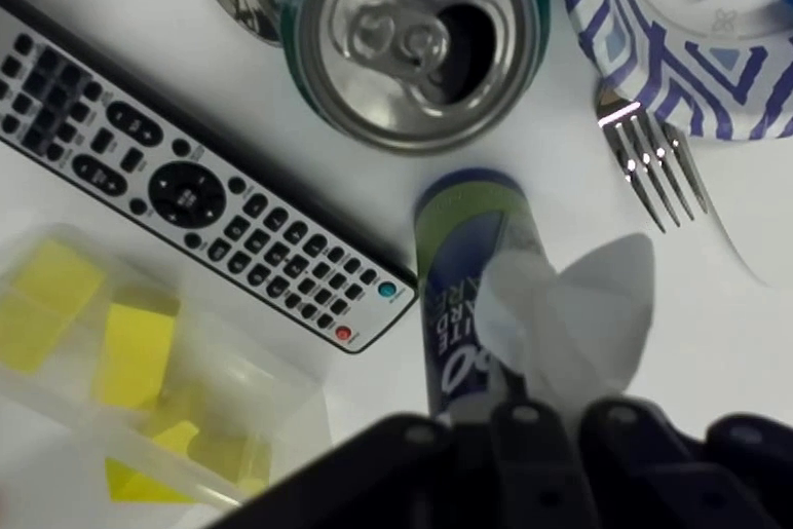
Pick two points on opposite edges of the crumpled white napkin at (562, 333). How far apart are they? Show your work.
Real size ≈ 3.6 cm
Edges: (475, 332), (648, 334)
Apparent size = √((648 − 475)² + (334 − 332)²) = 173 px
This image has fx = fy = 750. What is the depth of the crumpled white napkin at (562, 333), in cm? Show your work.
Depth = focal length × real size / apparent size = 750 × 3.6 / 173 = 15.6 cm
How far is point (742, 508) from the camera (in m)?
0.095
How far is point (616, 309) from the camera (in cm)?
15.8
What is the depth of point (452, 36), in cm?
16.4
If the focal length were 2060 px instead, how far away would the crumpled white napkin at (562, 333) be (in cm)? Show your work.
Depth = focal length × real size / apparent size = 2060 × 3.6 / 173 = 42.9 cm
